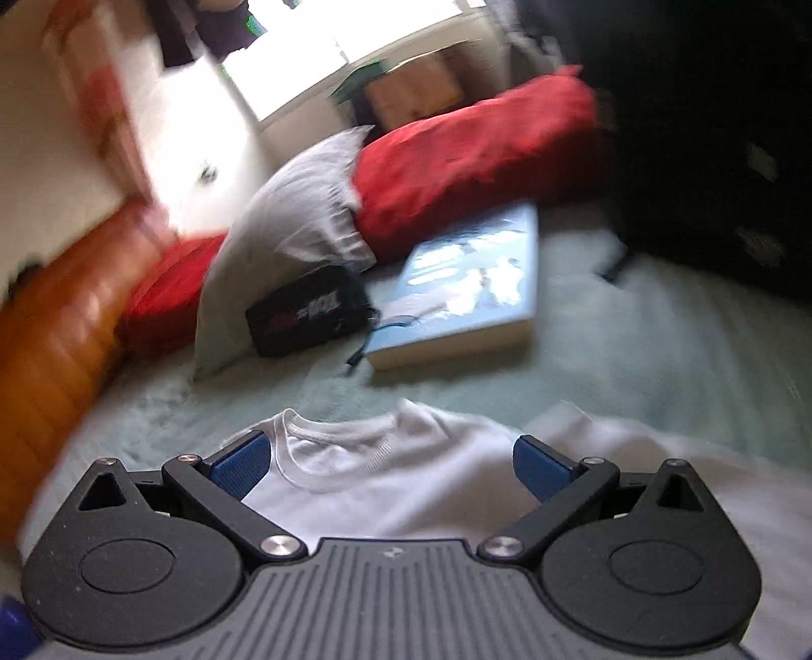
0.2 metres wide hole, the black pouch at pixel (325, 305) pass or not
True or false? True
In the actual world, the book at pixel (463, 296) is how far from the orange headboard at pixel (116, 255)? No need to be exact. 153 centimetres
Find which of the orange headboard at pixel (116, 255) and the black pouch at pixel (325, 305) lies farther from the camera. The orange headboard
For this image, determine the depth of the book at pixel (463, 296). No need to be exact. 38 centimetres
